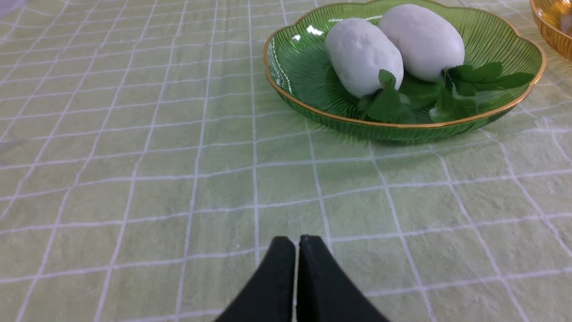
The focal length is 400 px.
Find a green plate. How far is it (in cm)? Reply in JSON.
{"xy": [300, 74], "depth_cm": 40.7}
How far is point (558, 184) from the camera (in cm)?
28.8
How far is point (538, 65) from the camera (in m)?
0.34
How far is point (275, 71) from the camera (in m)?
0.38
